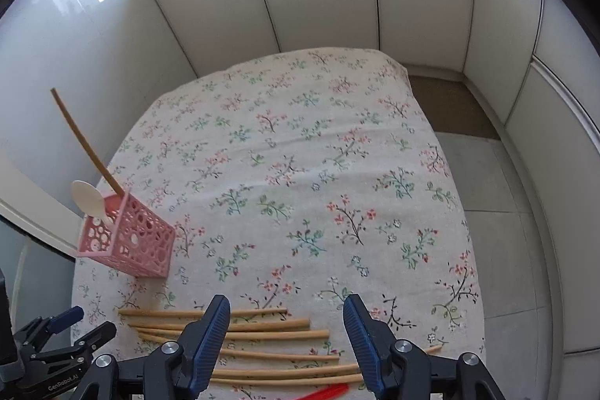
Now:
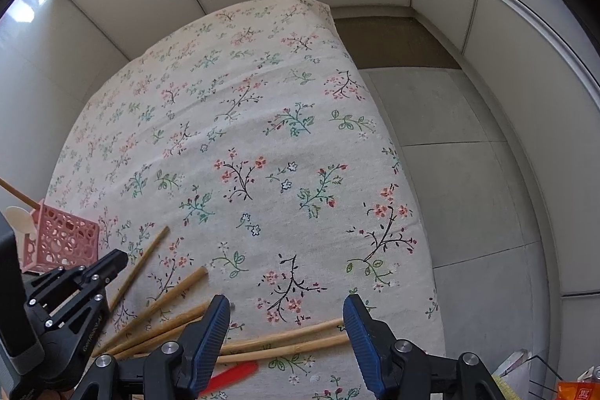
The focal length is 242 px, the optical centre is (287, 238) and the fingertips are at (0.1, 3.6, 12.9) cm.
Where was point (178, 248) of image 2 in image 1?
[283, 275]
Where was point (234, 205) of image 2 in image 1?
[346, 247]
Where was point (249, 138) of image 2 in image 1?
[361, 190]
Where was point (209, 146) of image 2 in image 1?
[321, 187]
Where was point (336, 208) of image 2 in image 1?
[429, 264]
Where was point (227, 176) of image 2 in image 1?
[340, 219]
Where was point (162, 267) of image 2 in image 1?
[261, 290]
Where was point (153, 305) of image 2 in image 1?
[243, 325]
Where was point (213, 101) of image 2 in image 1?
[319, 143]
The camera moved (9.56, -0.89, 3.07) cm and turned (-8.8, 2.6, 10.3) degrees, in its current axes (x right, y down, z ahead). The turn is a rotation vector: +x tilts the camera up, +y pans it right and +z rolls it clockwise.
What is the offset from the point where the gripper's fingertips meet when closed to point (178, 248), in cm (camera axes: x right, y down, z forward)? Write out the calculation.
Match in image 1: (283, 275)
Lens distortion: too large to triangulate
Depth ≈ 22.1 cm
Right of the camera ≈ -10.7 cm
Down from the camera ≈ 1.0 cm
From the fingertips = (right, down, depth) - fingertips = (-10.7, 1.0, 22.1) - (0.1, 3.6, 12.9) = (-10.8, -2.6, 9.2) cm
Would the fingertips close on that exact spot? no
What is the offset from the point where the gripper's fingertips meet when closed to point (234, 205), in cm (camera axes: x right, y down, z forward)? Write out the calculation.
Match in image 1: (346, 247)
Lens distortion: small
Without the rotation = (346, 247) rotated by (8.8, -2.6, -10.3) degrees = (332, 200)
Shift in x = 332 - 234 = 98 px
Pixels from centre = 332 - 287 = 45 px
Depth = (focal length · move right - pixels from centre · move ahead) / shift = (242 · 9.56 - 45 · 3.07) / 98 = (2313.52 - 138.15) / 98 = 2175.37 / 98 = 22.2 cm
Right of the camera = (x - centre x) · depth / focal length = (234 - 287) · 22.2 / 242 = -4.9 cm
Down from the camera = (y - centre y) · depth / focal length = (205 - 238) · 22.2 / 242 = -3.0 cm
From the fingertips = (right, down, depth) - fingertips = (-4.9, -3.0, 22.2) - (0.1, 3.6, 12.9) = (-5.0, -6.6, 9.3) cm
Would the fingertips close on that exact spot? no
